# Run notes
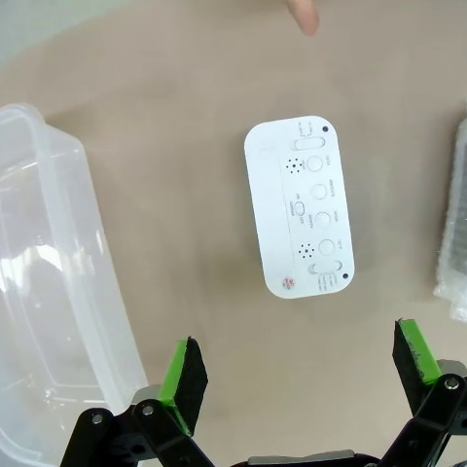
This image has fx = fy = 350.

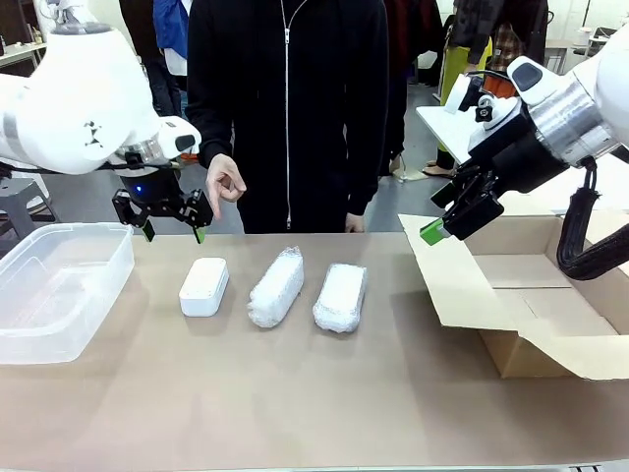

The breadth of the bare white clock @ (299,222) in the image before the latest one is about 3 inches.
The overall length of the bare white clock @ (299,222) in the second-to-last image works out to 5 inches.
